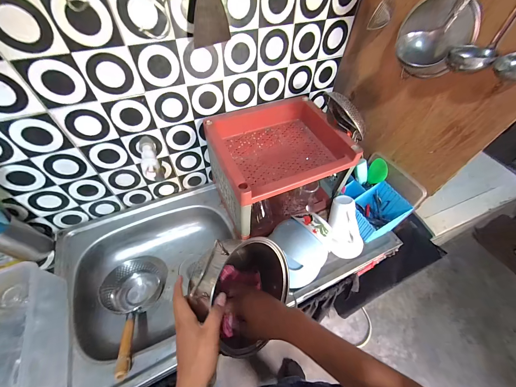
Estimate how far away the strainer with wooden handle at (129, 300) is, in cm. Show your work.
Opposite edges: (162, 261), (114, 378)
True size ≈ 36.1 cm
Size in the image = √((162 − 114)² + (378 − 261)²) = 126 px
Focal length ≈ 220 px
Distance = focal length × true size ÷ size in the image = 220 × 36.1 ÷ 126 = 63.0 cm
